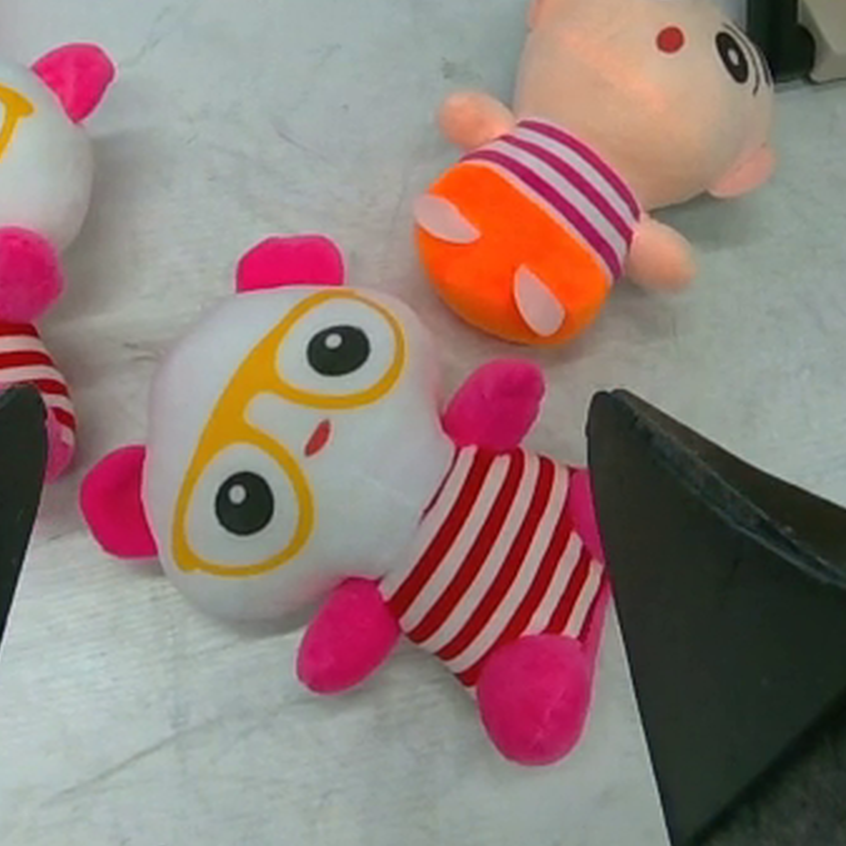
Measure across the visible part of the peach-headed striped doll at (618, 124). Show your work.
Real size ≈ 16.5 cm
Edges: (464, 320), (715, 3)
Size in pixels = √((715 − 464)² + (320 − 3)²) = 404 px
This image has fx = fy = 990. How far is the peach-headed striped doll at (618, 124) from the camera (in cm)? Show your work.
Distance from the camera = focal length × real size ÷ size in pixels = 990 × 16.5 ÷ 404 = 40.4 cm
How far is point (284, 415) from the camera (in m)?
0.32
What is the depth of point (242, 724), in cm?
36.5
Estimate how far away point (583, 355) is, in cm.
42.8
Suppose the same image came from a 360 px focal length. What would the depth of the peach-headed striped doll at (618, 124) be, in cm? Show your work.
Distance from the camera = focal length × real size ÷ size in pixels = 360 × 16.5 ÷ 404 = 14.7 cm
